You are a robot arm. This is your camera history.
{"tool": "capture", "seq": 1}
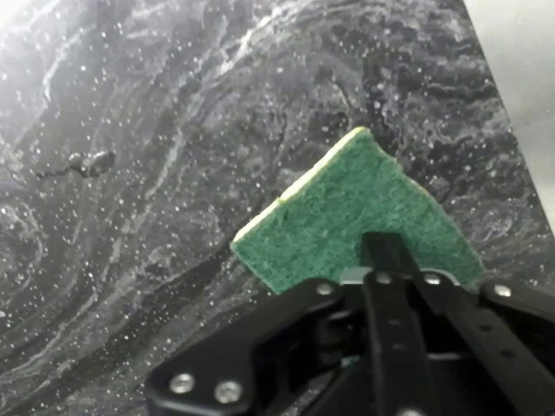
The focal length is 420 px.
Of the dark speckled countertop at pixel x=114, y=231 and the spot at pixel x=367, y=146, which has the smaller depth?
the spot at pixel x=367, y=146
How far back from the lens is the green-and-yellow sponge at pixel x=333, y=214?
about 16.6cm
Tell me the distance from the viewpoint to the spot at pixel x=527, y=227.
about 17.6cm
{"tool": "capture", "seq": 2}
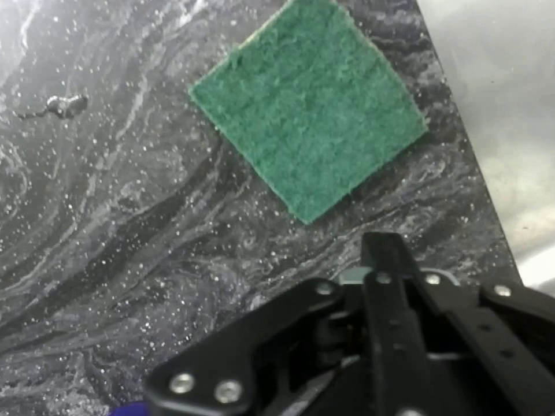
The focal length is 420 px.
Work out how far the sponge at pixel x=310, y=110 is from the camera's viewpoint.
about 18.3cm
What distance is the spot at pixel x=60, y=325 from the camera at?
about 24.3cm
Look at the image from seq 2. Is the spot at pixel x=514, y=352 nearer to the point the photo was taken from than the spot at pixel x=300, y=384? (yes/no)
yes
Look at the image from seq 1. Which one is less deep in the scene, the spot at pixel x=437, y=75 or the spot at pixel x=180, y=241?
the spot at pixel x=437, y=75
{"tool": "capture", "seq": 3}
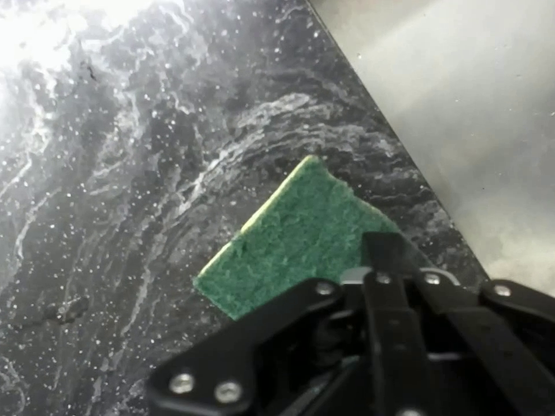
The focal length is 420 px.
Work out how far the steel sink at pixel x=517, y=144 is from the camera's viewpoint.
about 31.6cm
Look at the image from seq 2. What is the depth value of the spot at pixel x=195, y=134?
about 20.3cm
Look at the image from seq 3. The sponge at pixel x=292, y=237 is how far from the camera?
about 17.2cm
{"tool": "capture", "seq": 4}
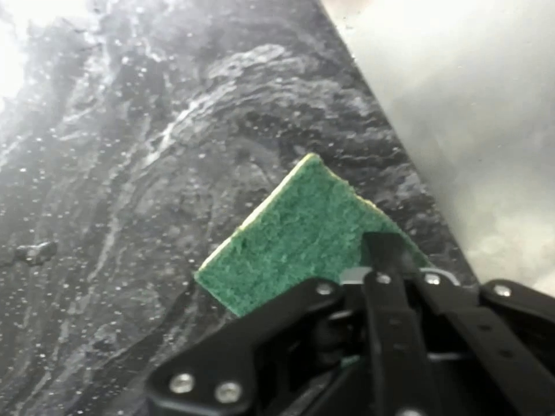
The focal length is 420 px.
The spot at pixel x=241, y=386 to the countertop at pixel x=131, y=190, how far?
about 12.2cm
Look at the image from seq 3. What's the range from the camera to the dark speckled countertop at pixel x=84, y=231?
about 18.5cm
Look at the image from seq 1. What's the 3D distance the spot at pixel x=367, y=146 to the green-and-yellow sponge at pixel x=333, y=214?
about 3.0cm
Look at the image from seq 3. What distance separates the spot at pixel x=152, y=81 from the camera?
about 17.3cm
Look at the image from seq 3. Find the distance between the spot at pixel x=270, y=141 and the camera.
about 17.6cm
